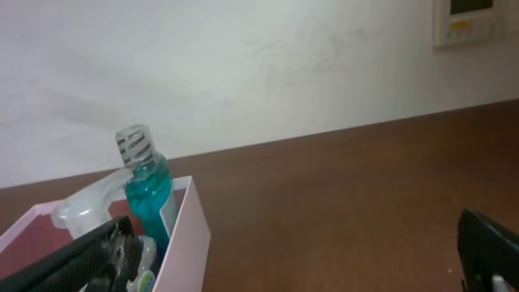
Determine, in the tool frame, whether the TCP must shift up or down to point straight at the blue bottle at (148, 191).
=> Down.
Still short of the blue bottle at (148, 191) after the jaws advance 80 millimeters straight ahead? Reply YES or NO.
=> YES.
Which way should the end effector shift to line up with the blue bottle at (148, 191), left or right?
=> Left.
